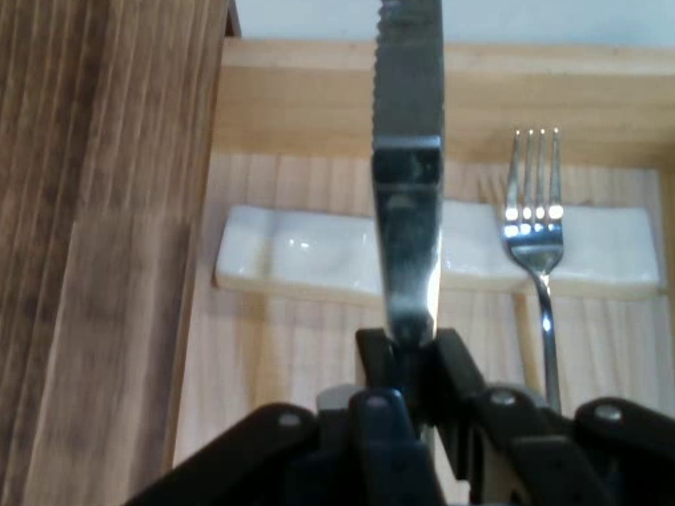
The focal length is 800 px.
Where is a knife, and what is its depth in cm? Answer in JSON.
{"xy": [406, 167], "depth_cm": 14.8}
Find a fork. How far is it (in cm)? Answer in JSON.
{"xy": [531, 223], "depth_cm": 39.6}
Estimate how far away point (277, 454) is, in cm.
12.5
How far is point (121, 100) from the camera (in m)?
0.35
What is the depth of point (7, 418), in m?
0.30
